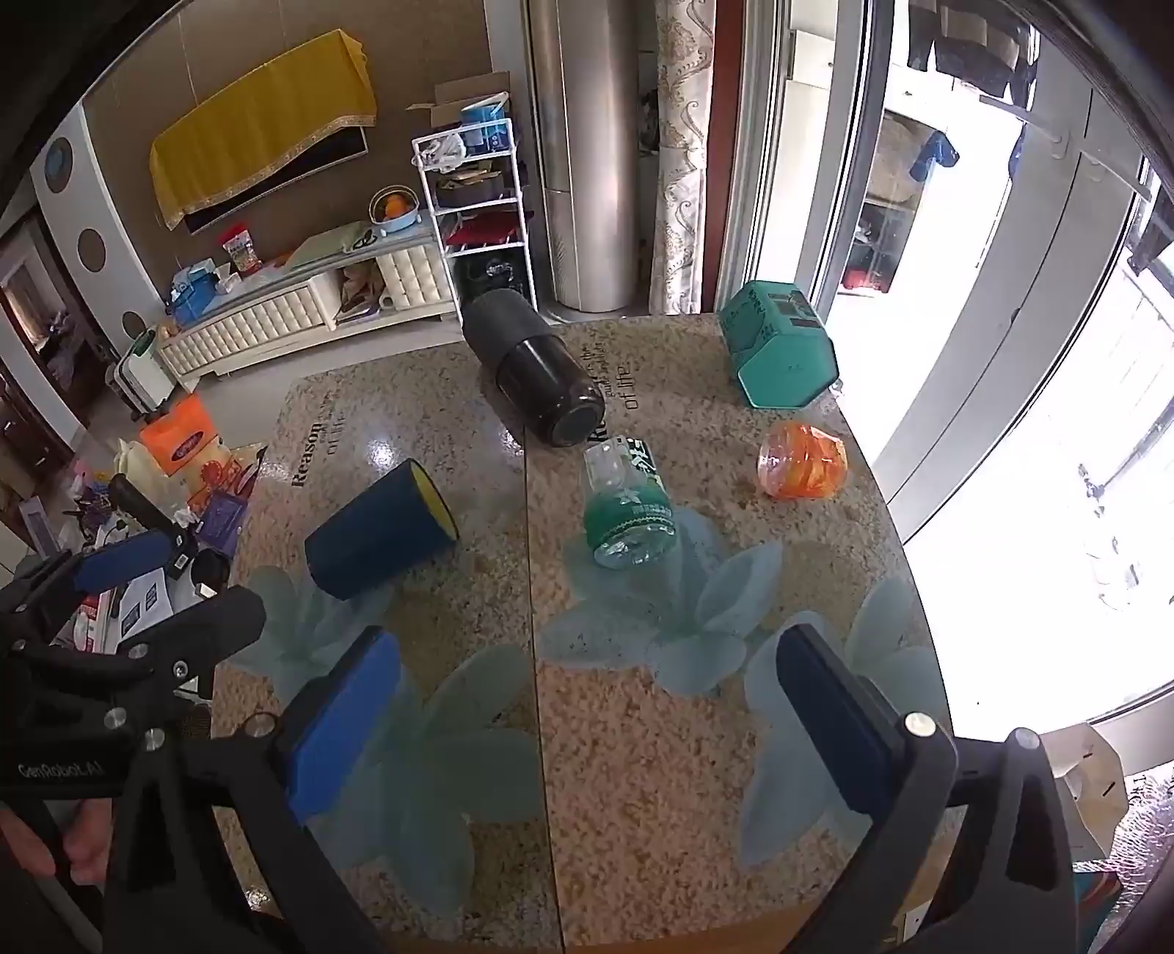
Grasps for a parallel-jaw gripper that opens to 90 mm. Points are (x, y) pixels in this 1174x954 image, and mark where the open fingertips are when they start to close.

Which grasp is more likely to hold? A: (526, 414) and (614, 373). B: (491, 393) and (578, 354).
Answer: B

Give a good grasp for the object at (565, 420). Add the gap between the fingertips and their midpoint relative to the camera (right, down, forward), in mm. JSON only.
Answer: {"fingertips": [[484, 382], [569, 344]], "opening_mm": 89, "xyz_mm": [-59, -125, 400]}

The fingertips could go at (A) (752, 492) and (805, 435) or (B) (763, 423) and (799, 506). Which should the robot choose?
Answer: B

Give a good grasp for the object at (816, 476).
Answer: [[759, 429], [851, 472]]

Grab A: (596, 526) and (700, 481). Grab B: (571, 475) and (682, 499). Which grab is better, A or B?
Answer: B

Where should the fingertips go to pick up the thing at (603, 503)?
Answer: [[569, 512], [675, 492]]

